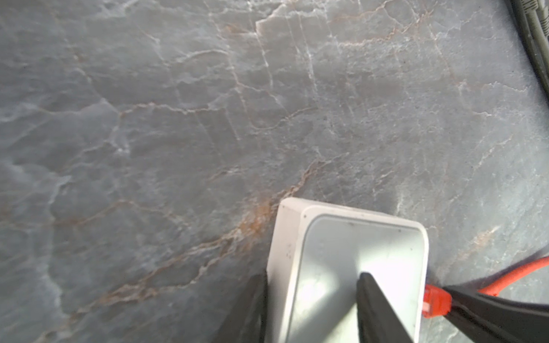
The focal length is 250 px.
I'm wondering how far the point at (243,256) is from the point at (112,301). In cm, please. Approximately 4.2 cm
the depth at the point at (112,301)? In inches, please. Approximately 3.6 in
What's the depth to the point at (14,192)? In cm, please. Approximately 8.2 cm
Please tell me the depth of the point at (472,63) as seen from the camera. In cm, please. Approximately 15.3 cm
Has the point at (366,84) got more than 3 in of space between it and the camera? Yes
